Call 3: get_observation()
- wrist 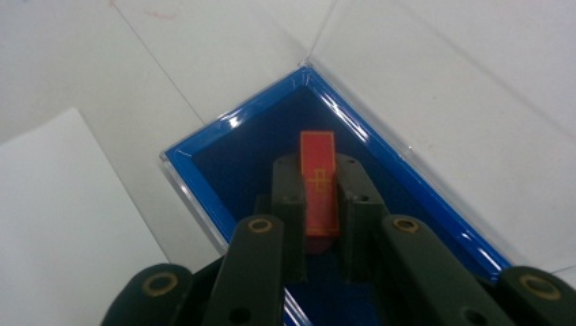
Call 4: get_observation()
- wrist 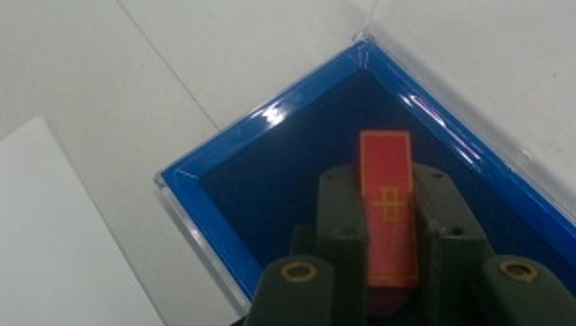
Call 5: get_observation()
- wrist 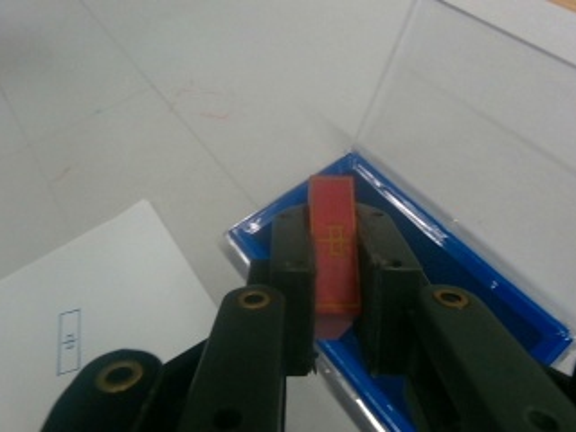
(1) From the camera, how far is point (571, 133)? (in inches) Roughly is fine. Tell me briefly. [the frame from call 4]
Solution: It's about 6 inches away.
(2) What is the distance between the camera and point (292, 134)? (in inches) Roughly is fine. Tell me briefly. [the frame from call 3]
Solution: I'd say 5 inches.
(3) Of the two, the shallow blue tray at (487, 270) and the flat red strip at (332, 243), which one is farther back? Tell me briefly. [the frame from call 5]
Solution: The shallow blue tray is the more distant one.
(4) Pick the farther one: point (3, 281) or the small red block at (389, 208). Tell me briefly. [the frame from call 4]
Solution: Point (3, 281) is the farther one.
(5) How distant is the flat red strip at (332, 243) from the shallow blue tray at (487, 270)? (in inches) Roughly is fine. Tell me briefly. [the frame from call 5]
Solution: approx 4 inches
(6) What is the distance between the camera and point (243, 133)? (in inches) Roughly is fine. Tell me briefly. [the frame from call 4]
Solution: Its depth is about 6 inches.
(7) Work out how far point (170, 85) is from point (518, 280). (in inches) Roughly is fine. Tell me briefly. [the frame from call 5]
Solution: Approximately 10 inches.
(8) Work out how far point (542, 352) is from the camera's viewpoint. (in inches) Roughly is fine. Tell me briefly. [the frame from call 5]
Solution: It's 6 inches away.
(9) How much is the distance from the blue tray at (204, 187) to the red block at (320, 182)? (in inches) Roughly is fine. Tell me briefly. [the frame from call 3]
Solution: Looks like 2 inches.
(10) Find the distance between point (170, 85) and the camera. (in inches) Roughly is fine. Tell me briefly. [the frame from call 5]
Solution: I'd estimate 11 inches.
